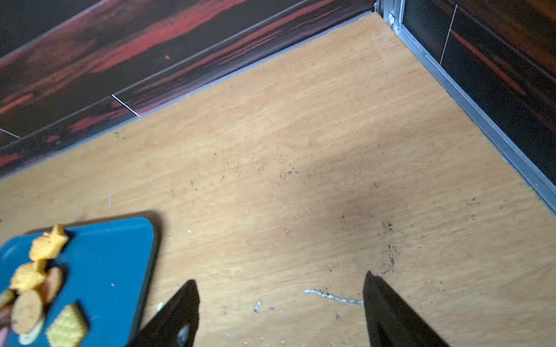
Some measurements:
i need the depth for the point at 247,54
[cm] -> I'd say 39.6 cm.
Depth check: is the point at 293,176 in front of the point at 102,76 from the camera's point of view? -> yep
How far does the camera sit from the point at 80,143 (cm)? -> The depth is 44.6 cm.
